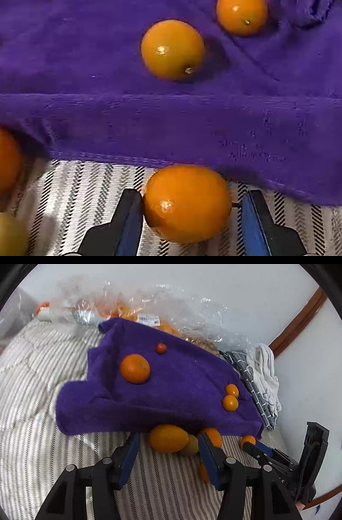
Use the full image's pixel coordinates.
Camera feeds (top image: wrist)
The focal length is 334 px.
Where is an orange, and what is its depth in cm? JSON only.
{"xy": [186, 203], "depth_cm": 10.8}
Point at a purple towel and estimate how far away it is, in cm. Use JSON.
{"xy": [131, 76], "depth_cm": 19.0}
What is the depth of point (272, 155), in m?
0.130
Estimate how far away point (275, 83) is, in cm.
16.5
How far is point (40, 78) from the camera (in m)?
0.202
